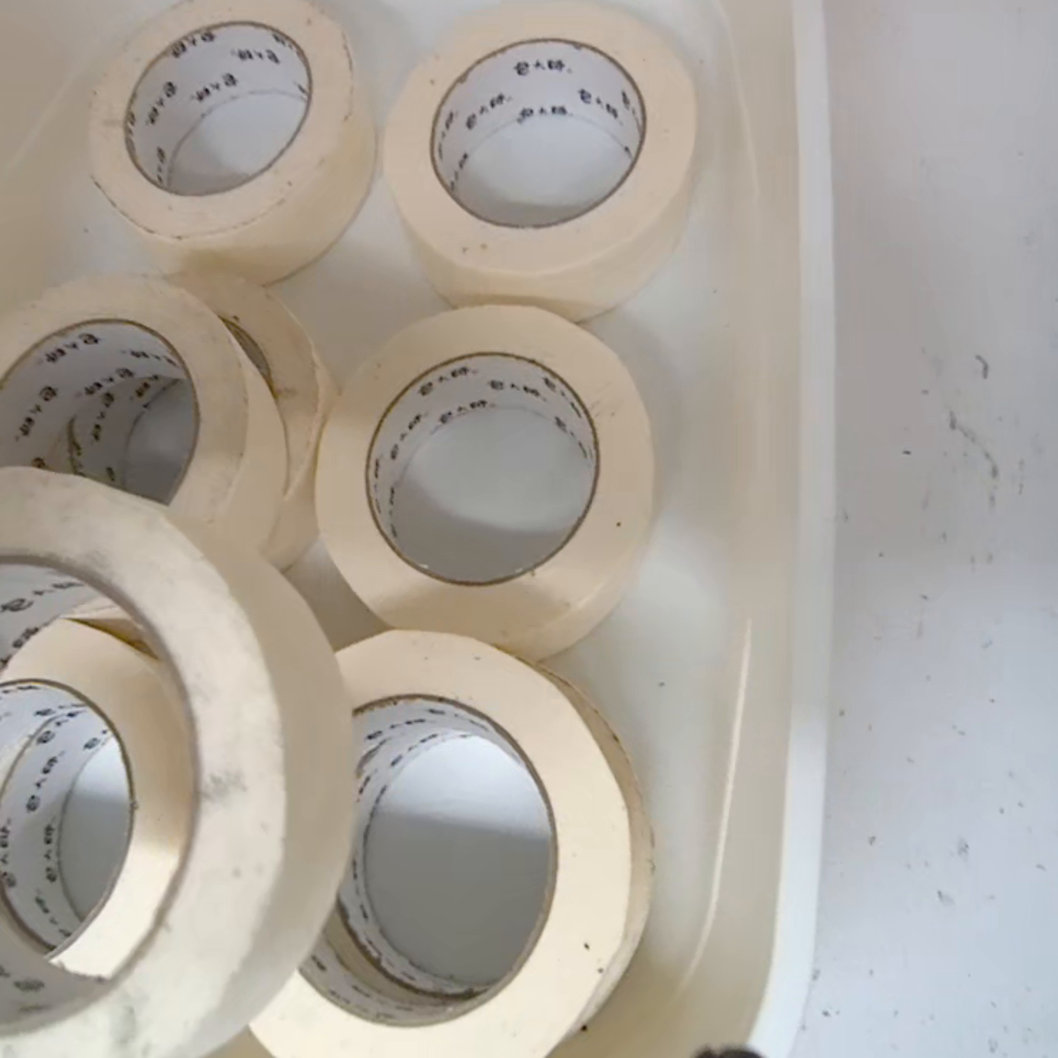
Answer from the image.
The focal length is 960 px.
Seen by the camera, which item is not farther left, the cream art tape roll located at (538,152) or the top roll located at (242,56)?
the cream art tape roll
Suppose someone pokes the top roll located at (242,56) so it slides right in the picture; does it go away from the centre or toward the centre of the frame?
toward the centre
